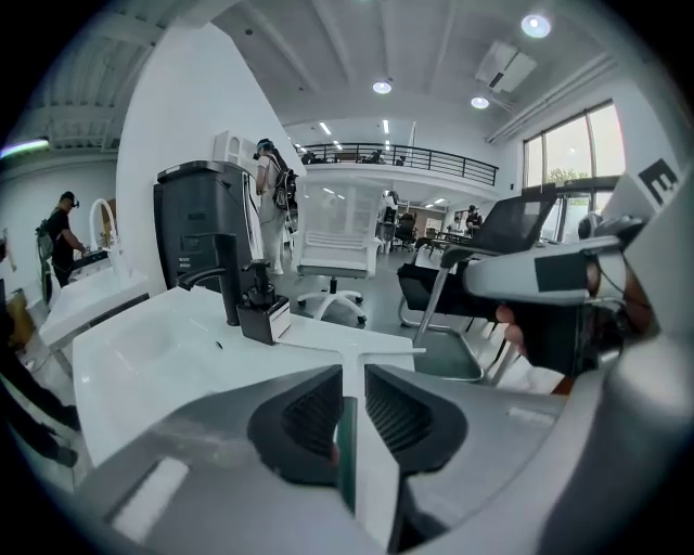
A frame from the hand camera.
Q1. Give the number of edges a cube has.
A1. 12 edges

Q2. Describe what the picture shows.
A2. A fisheye view from a gripper shows a white sink with a black faucet and a dark pump bottle, with chairs, a large dark bin and people in a bright, high-ceilinged room behind.

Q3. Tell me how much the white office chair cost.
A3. Can't tell from the photo.

Q4. Compare the depth of the spot at <341, 138> and the spot at <478, 321>; which is closer to the camera? Use a full sentence.
A4. Measured from the camera, the closer of the spot at <341, 138> and the spot at <478, 321> is the spot at <478, 321>.

Q5. i need the depth for the squeegee seen at <355, 368>
(in feet) Use a full sentence.
A5. Seen from the camera, the squeegee seen at <355, 368> lies at a depth of 0.7 ft.

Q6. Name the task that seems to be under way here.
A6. Probably wiping down a sink.

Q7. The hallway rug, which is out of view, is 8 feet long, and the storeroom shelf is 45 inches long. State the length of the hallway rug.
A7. The hallway rug is 8 feet long.

